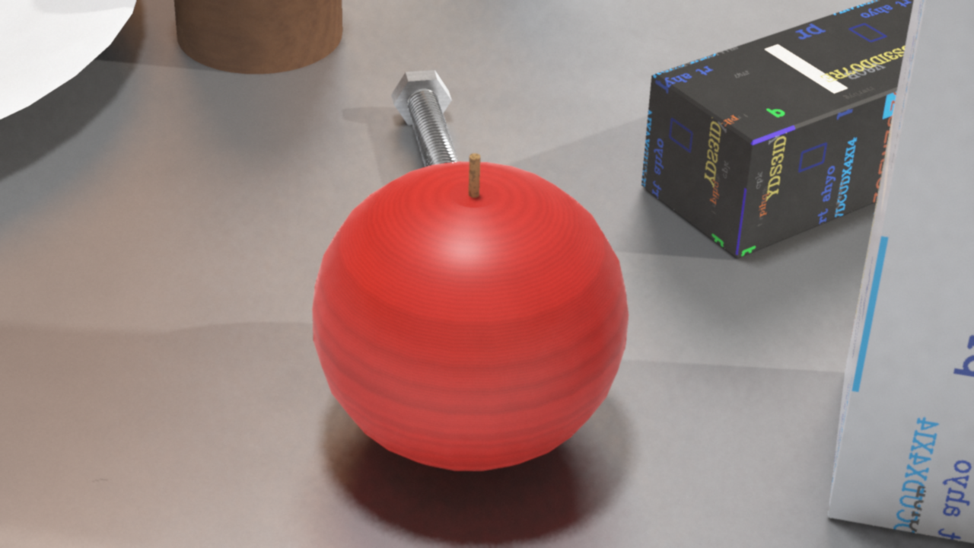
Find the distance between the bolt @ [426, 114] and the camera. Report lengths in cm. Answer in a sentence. Its depth is about 54.6 centimetres.
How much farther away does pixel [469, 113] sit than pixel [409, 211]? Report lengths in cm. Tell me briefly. 16.3 centimetres more distance.
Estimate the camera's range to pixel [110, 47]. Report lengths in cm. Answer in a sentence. The depth is 59.8 centimetres.
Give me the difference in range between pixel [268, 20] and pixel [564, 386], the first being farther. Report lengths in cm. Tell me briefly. About 17.2 centimetres.
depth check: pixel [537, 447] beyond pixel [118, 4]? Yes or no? no
